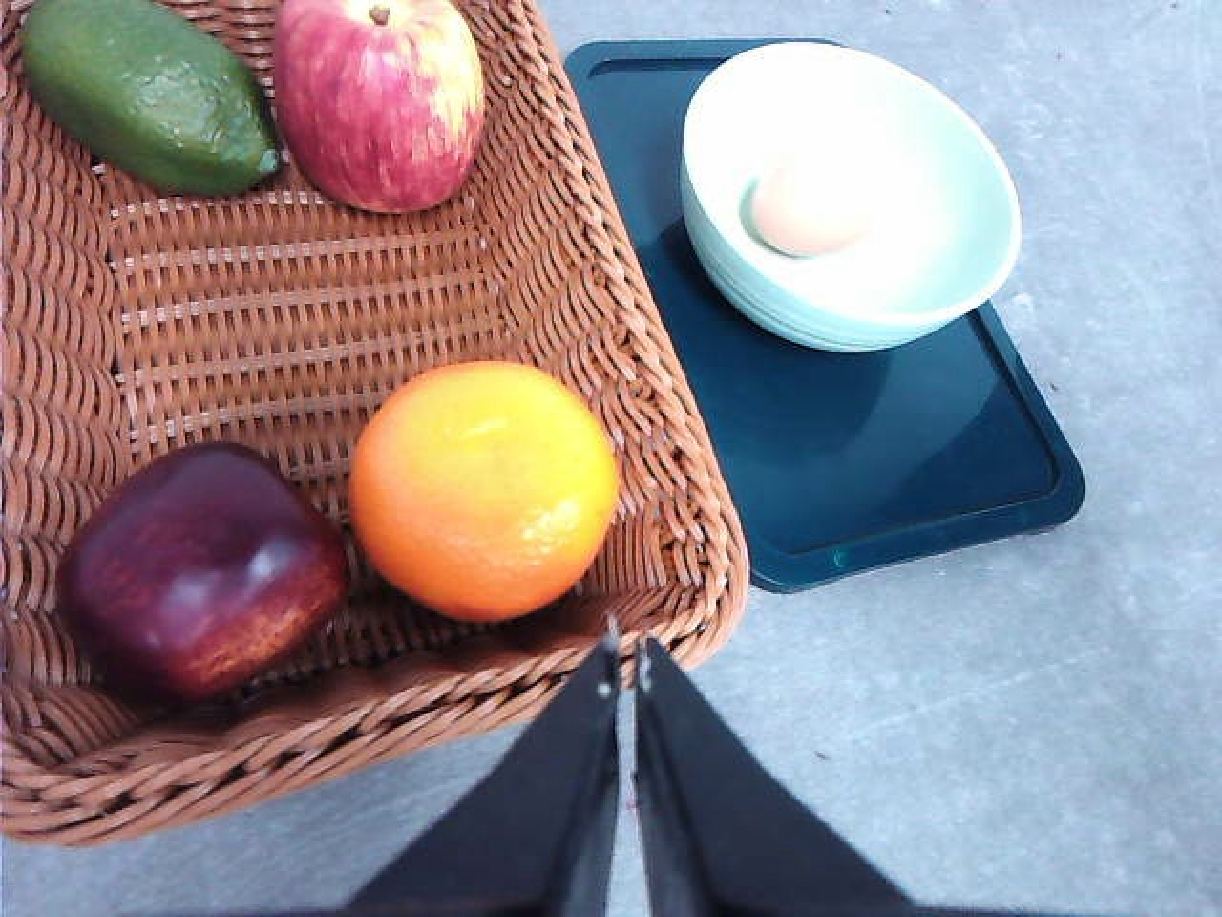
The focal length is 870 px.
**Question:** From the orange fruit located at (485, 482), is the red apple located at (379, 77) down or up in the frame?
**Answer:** up

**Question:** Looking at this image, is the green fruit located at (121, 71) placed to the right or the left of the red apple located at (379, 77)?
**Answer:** left

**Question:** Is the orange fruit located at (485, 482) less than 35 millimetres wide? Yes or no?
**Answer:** no

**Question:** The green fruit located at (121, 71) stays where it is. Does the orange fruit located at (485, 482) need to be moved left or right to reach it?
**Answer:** left

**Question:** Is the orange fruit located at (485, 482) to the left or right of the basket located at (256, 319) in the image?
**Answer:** right

